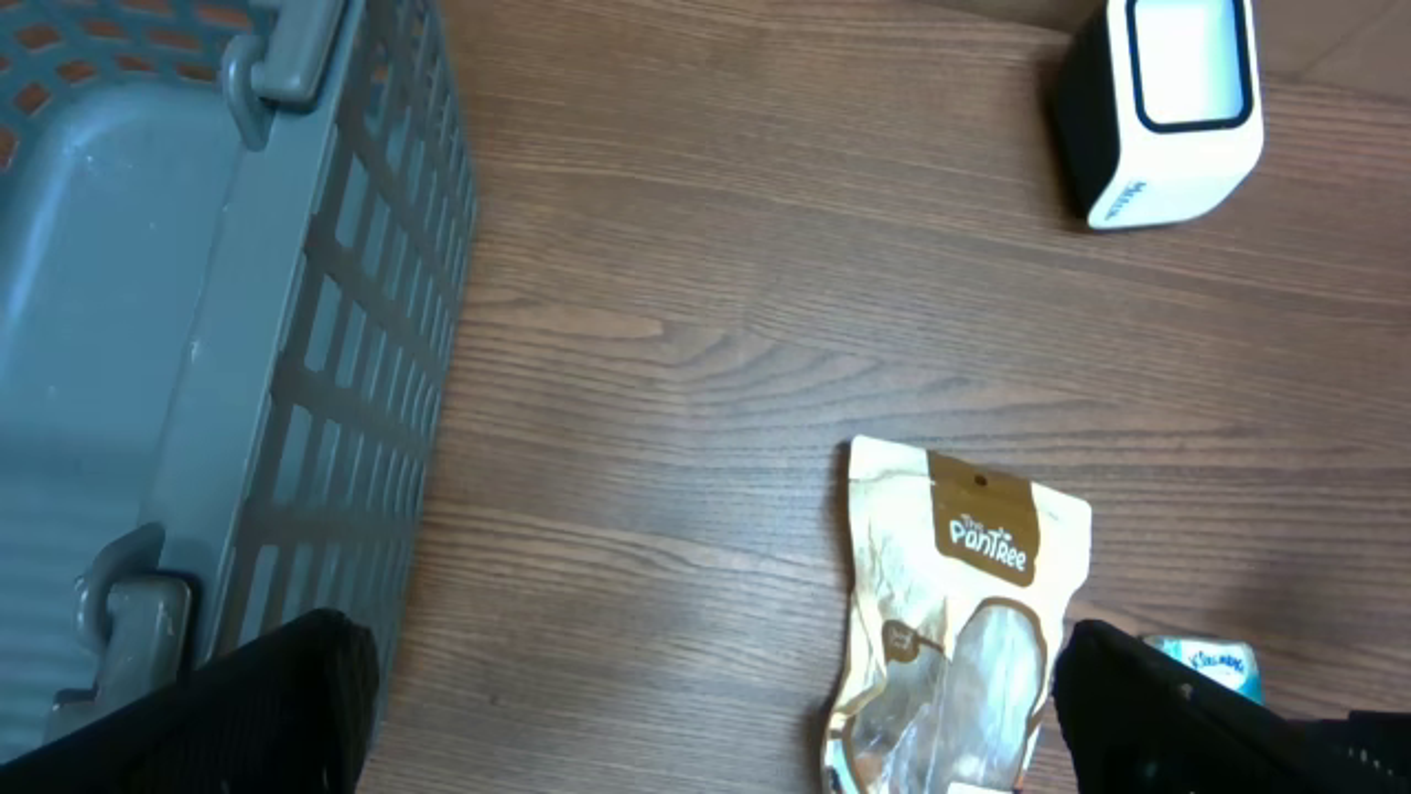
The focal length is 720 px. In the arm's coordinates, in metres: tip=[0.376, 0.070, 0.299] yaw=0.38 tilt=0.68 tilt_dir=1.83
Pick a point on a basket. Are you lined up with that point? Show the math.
Basket: at (223, 331)
Spot straight below the gripper: (649, 580)
Error right in the image: about -0.098 m
Error up in the image: about 0.057 m
Image right, in the arm's axes = (cos(yaw), sin(yaw)) = (cos(0.38), sin(0.38)) = (0.929, 0.371)
Image up, in the arm's axes = (-sin(yaw), cos(yaw)) = (-0.371, 0.929)
Move = error right * image right + error up * image up = -0.098 * (0.929, 0.371) + 0.057 * (-0.371, 0.929) = (-0.112, 0.017) m
Goal = tip + move = (0.376, 0.070) + (-0.112, 0.017) = (0.264, 0.087) m
Distance to move = sqrt((-0.112)^2 + 0.017^2) = 0.113 m
Lined up (within 0.02 m)? 0.113 >= 0.02, so no
